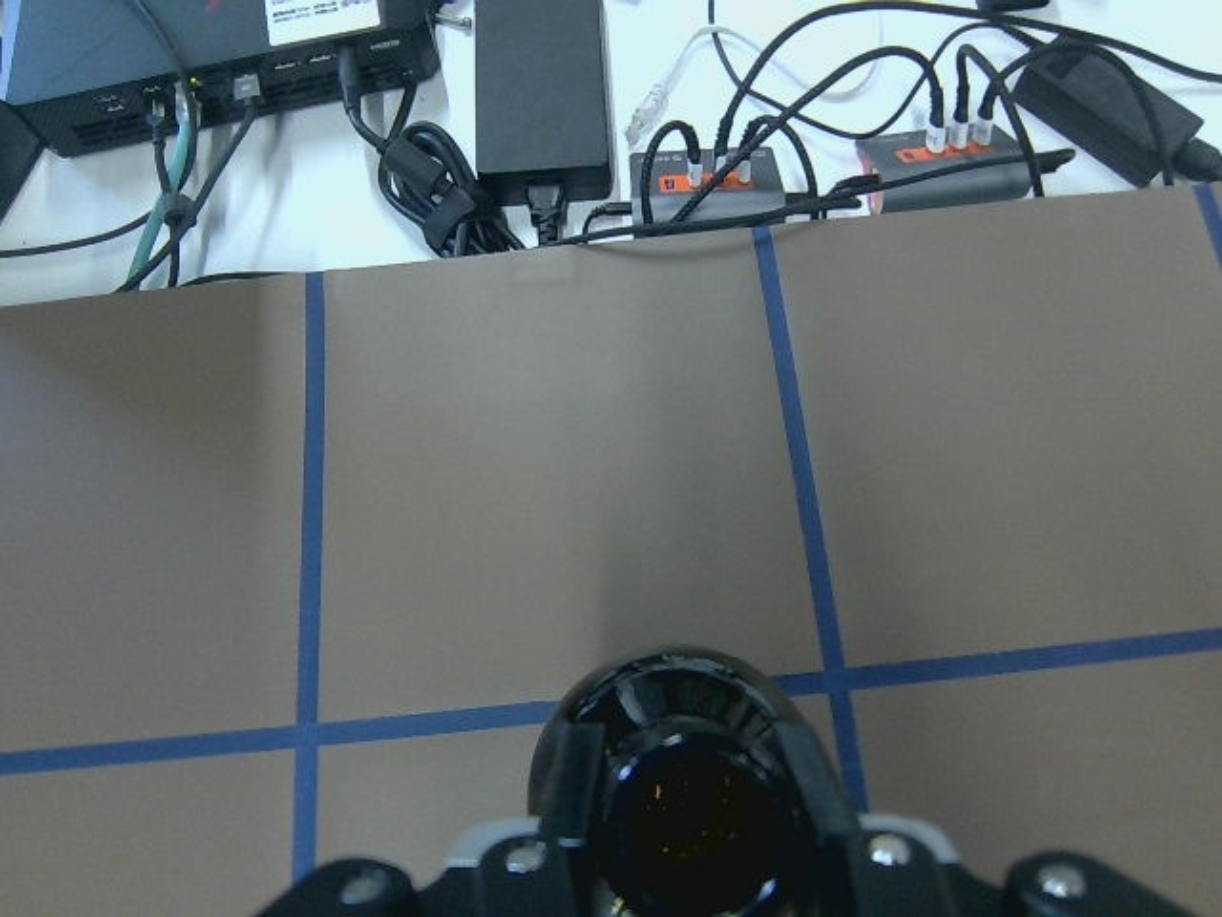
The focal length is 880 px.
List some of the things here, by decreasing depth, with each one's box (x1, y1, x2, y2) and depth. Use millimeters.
white cable: [624, 11, 886, 147], 588 mm
black power adapter: [475, 0, 611, 208], 557 mm
black power adapter: [1014, 38, 1203, 185], 555 mm
black electronic box: [0, 0, 439, 157], 551 mm
green cable: [128, 117, 195, 279], 545 mm
coiled black cable: [338, 46, 525, 258], 540 mm

